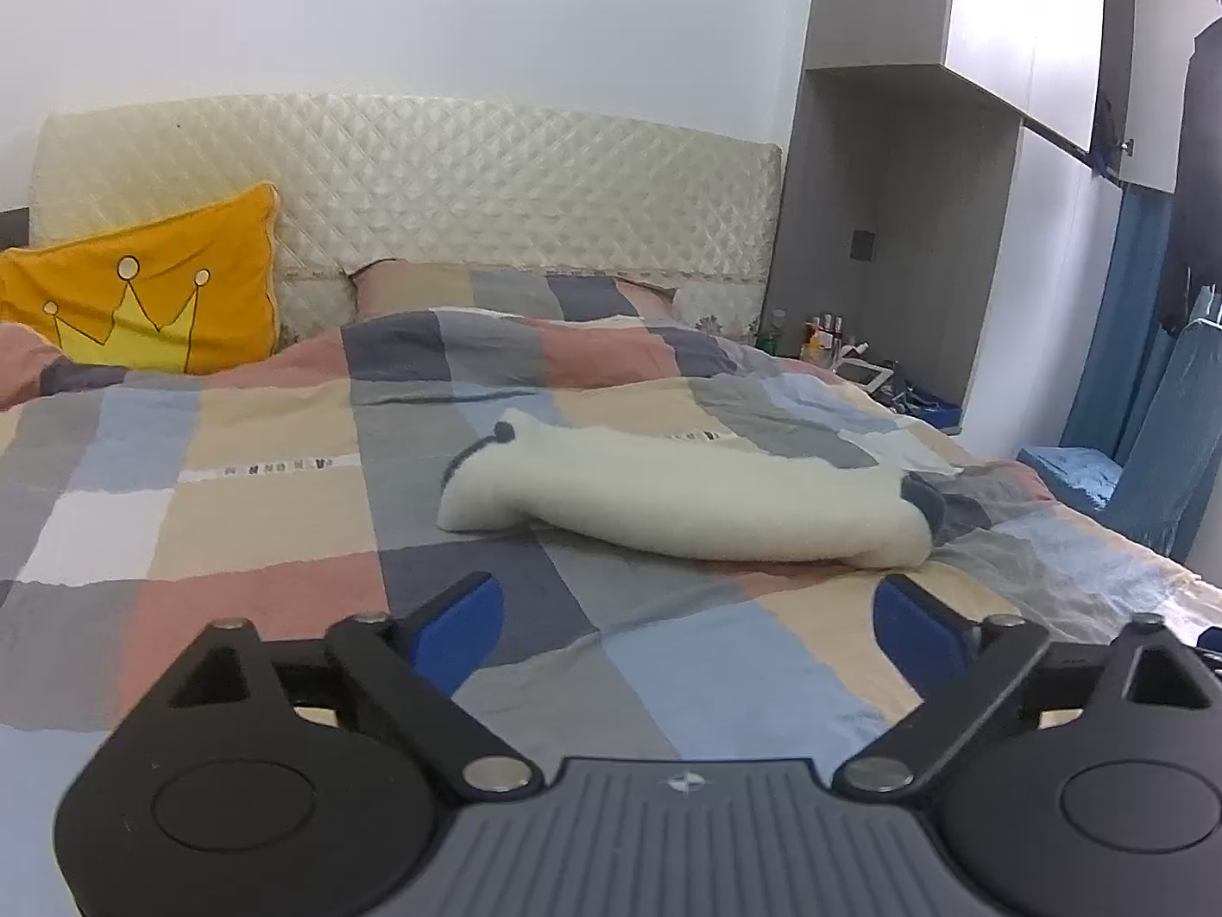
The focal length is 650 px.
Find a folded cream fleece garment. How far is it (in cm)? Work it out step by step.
Pixel: (682, 494)
Opposite edges: (451, 468), (941, 527)
Size in the image = √((941 − 451)² + (527 − 468)²) = 494 px
Physical size ≈ 51.6 cm
Distance from the camera = focal length × physical size ÷ size in the image = 650 × 51.6 ÷ 494 = 67.9 cm
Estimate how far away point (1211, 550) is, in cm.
159.4
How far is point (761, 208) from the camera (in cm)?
159.2
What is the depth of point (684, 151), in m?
1.437
